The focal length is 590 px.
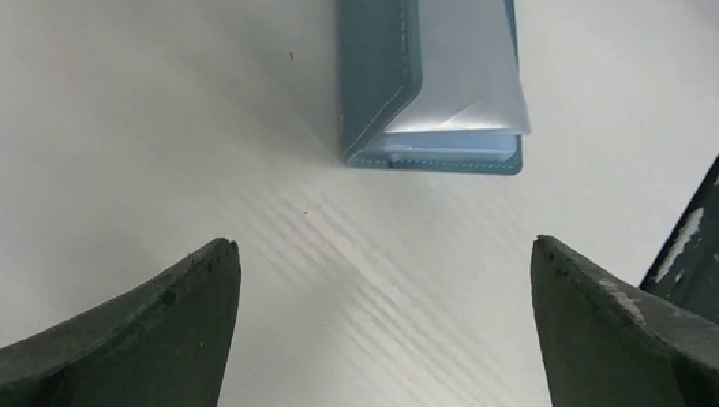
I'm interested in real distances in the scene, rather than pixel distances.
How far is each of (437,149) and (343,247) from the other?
0.05 meters

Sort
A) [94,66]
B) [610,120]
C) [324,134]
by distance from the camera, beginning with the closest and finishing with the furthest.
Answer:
1. [94,66]
2. [324,134]
3. [610,120]

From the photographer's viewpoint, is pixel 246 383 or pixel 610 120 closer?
pixel 246 383

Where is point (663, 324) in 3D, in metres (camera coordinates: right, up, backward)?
(0.046, -0.018, -0.088)

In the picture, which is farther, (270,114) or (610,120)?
(610,120)

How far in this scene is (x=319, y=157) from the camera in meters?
0.21

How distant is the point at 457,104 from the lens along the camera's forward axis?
199mm

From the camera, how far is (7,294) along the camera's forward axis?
0.583ft

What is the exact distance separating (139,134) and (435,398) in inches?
5.44

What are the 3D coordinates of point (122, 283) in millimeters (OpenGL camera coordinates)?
(-74, -25, -188)

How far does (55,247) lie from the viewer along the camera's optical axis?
0.18m

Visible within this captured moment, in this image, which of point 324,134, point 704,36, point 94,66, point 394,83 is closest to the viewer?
point 394,83

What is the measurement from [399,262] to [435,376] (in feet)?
0.14

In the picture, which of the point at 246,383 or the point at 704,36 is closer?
the point at 246,383

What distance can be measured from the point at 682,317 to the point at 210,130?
0.16 meters

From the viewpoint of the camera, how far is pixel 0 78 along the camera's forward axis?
0.607ft

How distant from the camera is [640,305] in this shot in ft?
0.32

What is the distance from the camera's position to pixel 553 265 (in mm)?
126

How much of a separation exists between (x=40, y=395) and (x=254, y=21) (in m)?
0.17

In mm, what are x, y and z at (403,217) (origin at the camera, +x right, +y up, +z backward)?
(17, -5, -222)

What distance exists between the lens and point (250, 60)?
212 mm

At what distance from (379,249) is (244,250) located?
4.9cm

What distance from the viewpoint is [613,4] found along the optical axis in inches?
10.82
